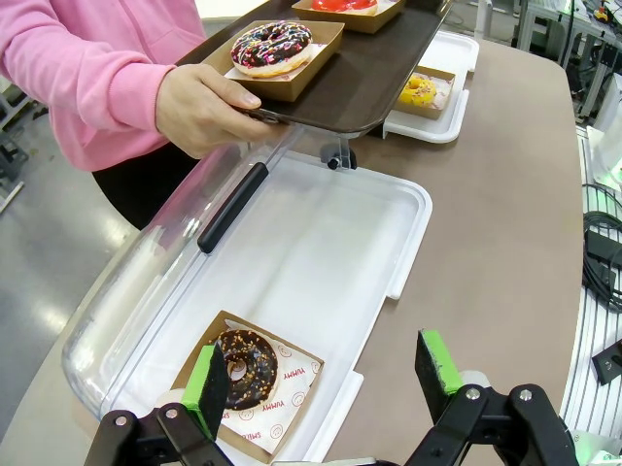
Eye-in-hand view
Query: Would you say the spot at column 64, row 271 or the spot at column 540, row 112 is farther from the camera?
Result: spot at column 64, row 271
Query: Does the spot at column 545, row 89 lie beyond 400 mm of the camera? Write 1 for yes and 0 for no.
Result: 1
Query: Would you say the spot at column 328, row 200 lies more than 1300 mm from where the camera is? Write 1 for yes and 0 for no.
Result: 0
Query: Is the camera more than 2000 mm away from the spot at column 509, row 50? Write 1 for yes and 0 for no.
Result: 0
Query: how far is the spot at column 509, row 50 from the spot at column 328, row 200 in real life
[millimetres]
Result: 719
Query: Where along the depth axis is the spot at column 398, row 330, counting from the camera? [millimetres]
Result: 405
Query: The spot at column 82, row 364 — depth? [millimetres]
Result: 247
